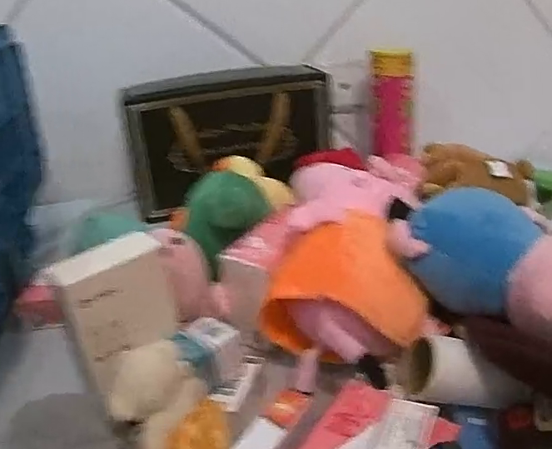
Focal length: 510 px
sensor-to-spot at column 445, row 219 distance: 0.352 m.
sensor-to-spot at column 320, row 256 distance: 0.363 m.
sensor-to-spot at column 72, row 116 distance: 0.782 m.
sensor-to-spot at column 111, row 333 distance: 0.328 m.
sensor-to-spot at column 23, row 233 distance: 0.465 m.
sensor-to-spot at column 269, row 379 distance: 0.410 m.
